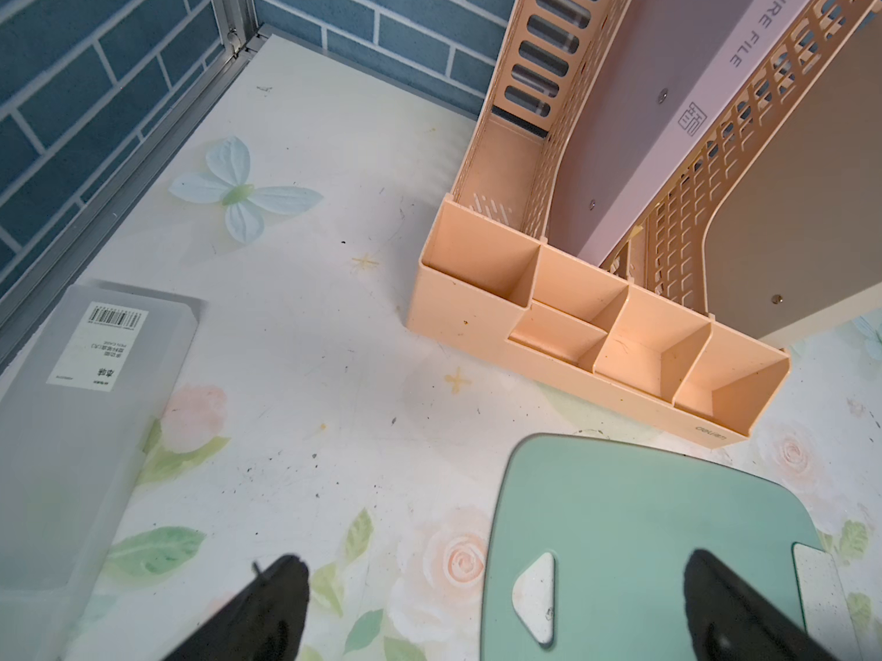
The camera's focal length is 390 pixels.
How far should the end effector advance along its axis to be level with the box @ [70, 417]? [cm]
12.8 centimetres
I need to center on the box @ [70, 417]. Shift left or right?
Left
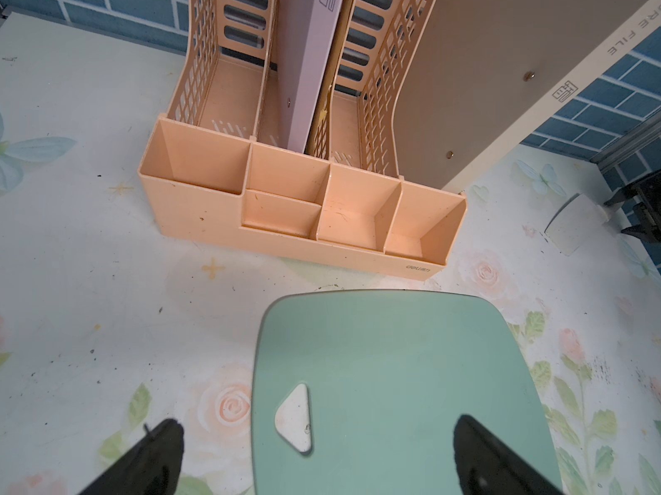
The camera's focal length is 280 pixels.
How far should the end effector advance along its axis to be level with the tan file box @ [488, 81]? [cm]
25.9 centimetres
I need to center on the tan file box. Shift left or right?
Right
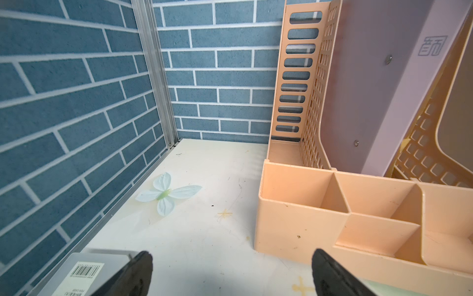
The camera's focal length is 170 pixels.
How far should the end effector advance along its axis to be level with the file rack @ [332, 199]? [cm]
8.4 centimetres
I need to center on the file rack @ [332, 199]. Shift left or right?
Right
